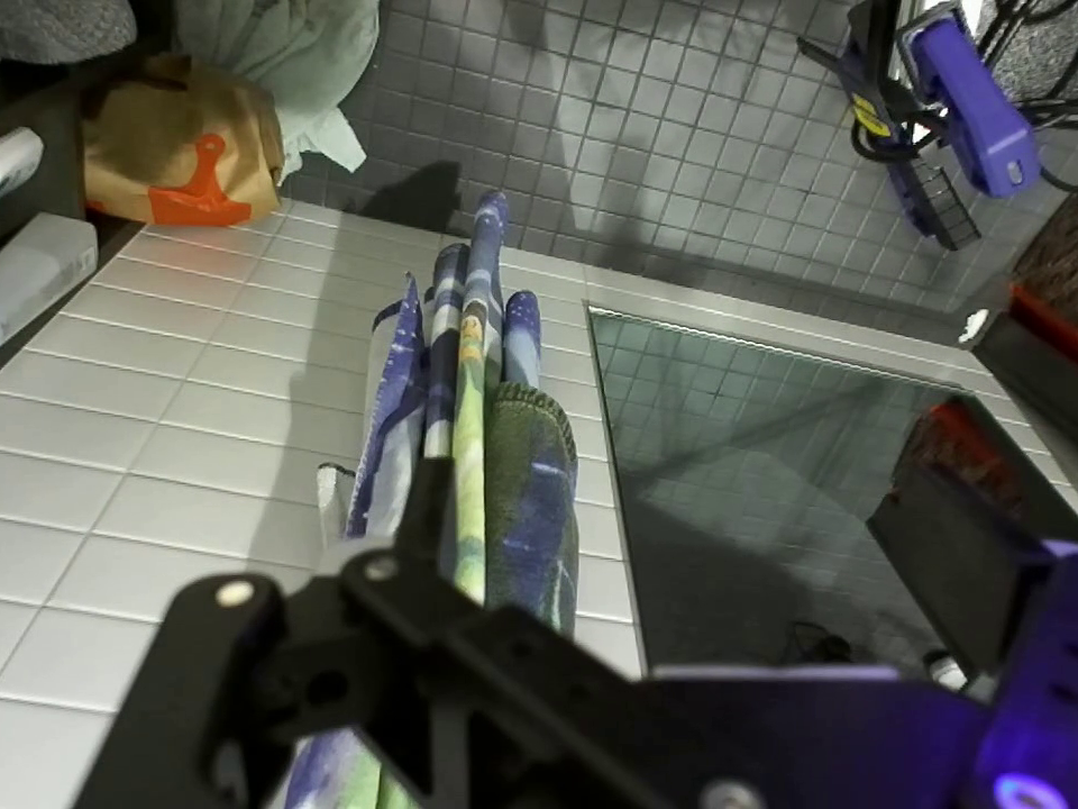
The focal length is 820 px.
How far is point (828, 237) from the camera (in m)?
1.36
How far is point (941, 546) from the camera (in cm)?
14.4
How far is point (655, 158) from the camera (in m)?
1.27
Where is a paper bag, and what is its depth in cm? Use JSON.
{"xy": [180, 133], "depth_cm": 94.1}
